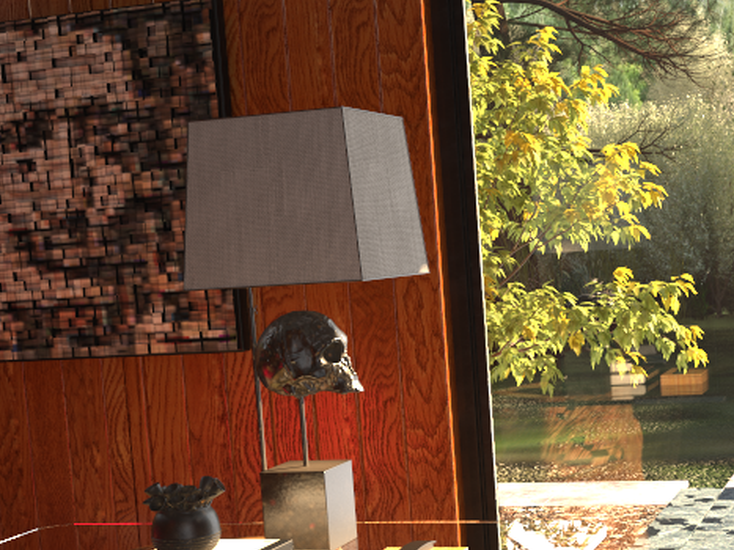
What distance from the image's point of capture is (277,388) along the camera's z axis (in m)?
2.39

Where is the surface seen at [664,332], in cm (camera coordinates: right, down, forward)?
(70, 13, 325)

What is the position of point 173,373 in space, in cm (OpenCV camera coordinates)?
(-49, 25, 365)

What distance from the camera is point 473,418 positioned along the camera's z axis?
3.41 m

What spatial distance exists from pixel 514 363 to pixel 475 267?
25 cm

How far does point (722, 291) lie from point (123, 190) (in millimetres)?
1511

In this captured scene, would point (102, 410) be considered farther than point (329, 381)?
Yes

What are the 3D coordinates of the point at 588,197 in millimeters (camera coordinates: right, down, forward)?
(528, -186, 3305)

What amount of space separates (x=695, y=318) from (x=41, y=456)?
5.84ft

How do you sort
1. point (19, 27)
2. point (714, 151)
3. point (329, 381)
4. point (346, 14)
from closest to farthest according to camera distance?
1. point (329, 381)
2. point (714, 151)
3. point (346, 14)
4. point (19, 27)

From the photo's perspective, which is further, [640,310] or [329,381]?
[640,310]

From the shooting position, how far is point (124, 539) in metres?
2.62

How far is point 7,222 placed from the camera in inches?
147

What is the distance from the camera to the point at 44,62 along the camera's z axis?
12.0 feet

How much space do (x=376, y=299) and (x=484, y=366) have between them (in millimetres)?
313

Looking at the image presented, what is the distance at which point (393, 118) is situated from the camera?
2438 millimetres

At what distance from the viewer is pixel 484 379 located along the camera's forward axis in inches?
134

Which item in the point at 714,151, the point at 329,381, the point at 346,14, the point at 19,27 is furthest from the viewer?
the point at 19,27

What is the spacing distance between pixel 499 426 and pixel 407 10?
40.4 inches

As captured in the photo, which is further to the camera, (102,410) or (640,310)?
(102,410)

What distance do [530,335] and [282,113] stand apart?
129 centimetres

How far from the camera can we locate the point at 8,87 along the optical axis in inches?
146

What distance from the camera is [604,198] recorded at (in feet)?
10.8
